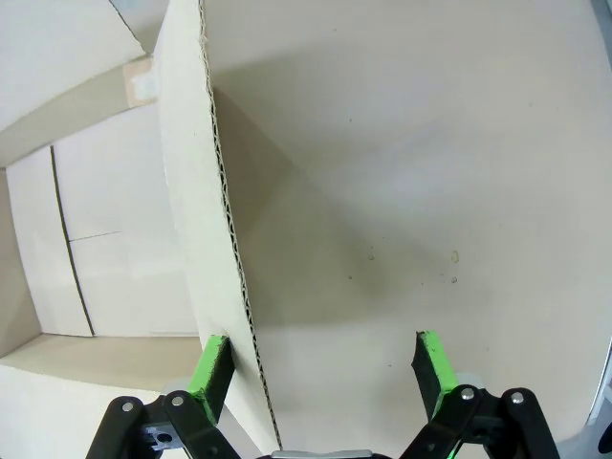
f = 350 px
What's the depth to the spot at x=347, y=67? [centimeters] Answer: From the viewpoint of this photo, the spot at x=347, y=67 is 27.9 centimeters away.
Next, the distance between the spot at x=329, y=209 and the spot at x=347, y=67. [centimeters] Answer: The distance separating the spot at x=329, y=209 and the spot at x=347, y=67 is roughly 13.0 centimeters.
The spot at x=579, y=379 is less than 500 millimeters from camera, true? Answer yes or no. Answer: Yes.
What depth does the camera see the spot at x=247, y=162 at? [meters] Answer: The spot at x=247, y=162 is at a depth of 0.306 meters.
